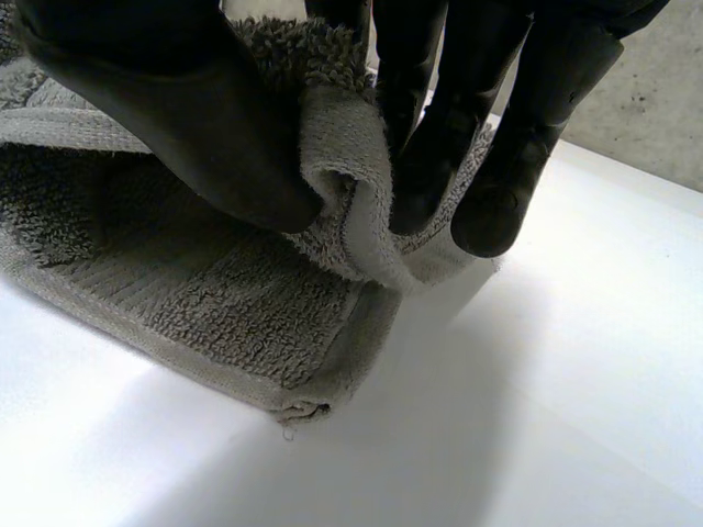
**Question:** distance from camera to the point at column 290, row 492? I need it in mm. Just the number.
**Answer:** 102

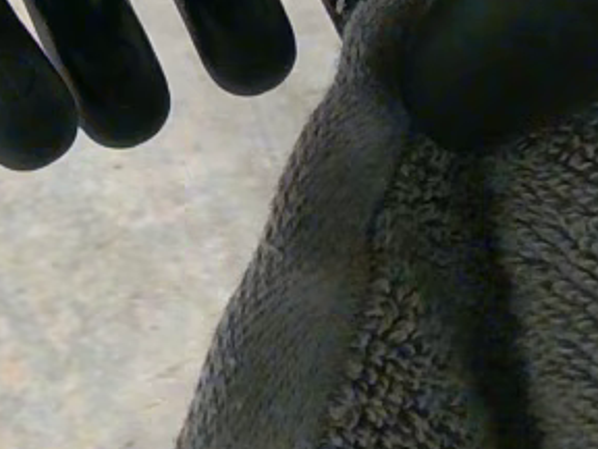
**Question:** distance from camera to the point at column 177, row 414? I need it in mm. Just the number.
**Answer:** 691

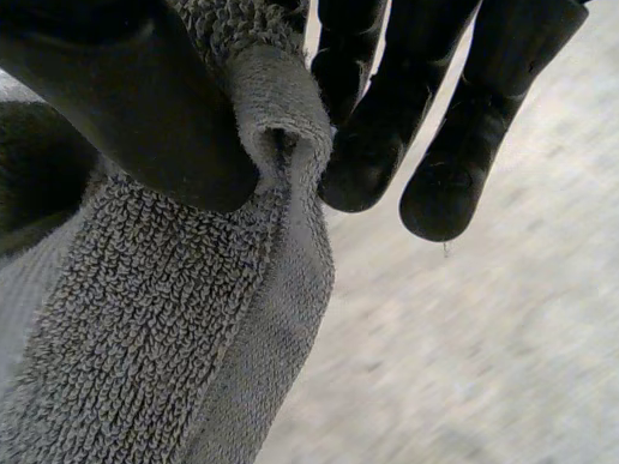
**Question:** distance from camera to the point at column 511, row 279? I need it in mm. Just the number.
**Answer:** 554

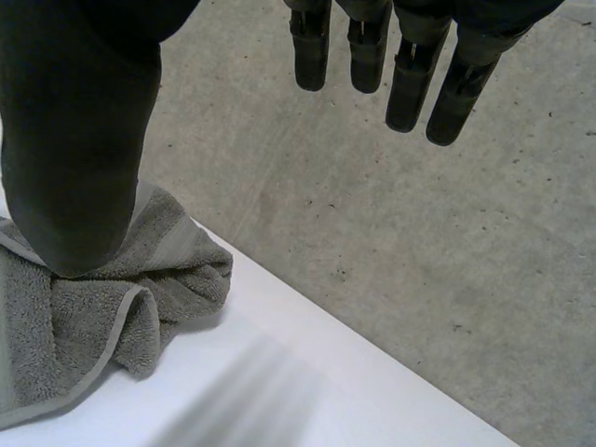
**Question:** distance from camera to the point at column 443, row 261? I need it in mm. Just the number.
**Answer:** 583

